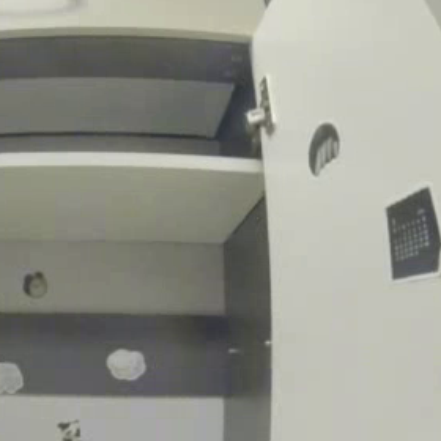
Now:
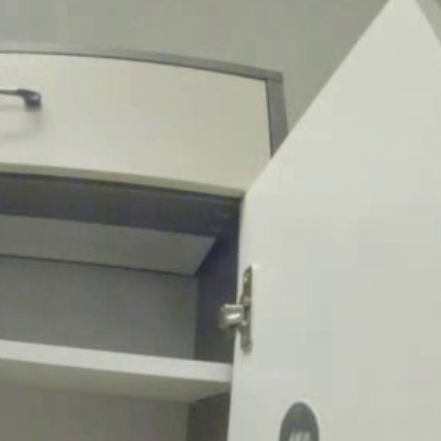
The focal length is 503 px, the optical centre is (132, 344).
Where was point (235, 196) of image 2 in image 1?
[245, 41]
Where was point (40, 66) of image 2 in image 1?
out of view
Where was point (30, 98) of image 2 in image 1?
out of view
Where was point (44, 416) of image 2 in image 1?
[93, 268]
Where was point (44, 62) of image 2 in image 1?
out of view
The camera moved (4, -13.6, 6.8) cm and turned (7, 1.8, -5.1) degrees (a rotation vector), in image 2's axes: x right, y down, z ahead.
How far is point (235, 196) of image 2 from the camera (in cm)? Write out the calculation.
Same point in image 1: (245, 41)
Lens distortion: too large to triangulate
Estimated depth ~ 36.2 cm
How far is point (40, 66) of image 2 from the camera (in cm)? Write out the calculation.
Same point in image 1: out of view, so can't triangulate
Estimated depth ~ 37.6 cm
